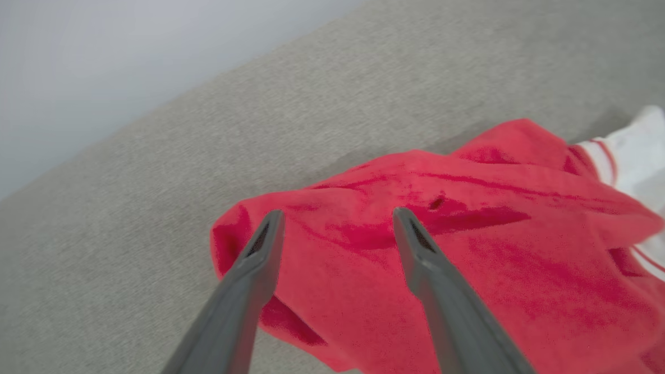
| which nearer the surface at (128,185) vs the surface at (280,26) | surface at (128,185) |
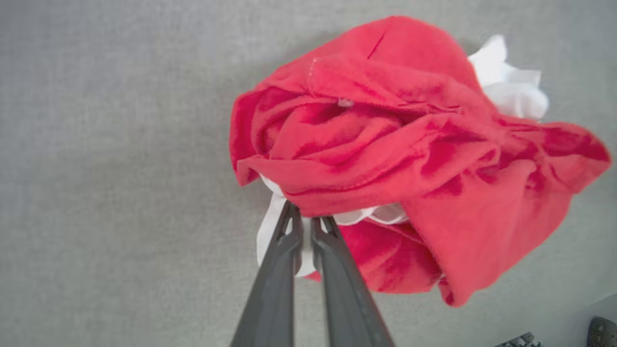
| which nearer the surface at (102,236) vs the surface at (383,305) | surface at (102,236) |
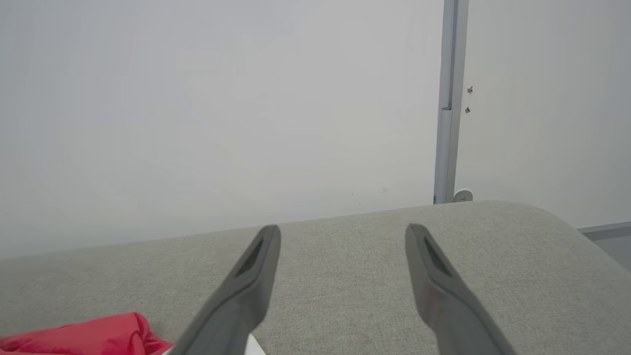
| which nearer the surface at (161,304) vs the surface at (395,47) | surface at (161,304) |
